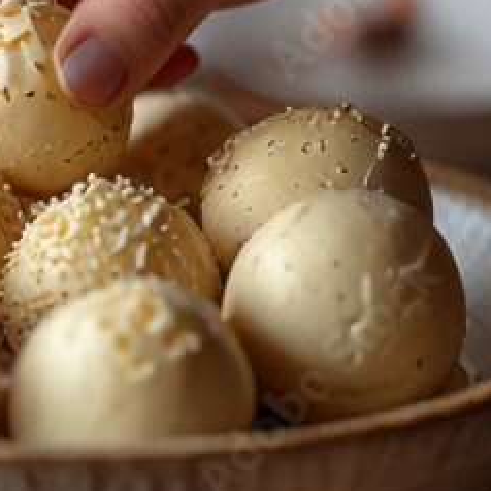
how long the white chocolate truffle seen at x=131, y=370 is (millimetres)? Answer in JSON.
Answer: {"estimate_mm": 48}
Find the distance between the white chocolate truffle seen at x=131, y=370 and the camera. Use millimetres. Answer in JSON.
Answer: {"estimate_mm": 618}
